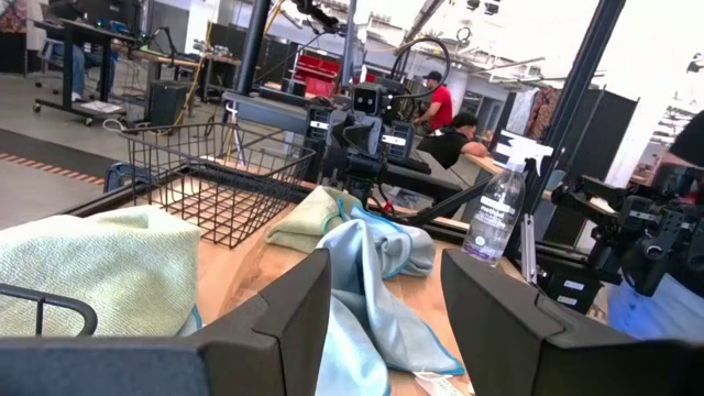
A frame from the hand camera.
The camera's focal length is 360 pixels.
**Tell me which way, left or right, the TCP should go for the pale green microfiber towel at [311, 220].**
Left

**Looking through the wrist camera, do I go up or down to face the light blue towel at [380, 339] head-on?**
Down

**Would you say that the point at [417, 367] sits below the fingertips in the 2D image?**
Yes

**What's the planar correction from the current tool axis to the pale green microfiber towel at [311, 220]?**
Left 78 mm / down 159 mm

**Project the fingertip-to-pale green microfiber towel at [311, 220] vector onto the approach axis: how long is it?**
Approximately 409 mm

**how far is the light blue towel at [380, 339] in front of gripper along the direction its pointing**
Approximately 201 mm

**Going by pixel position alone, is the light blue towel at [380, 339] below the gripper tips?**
Yes

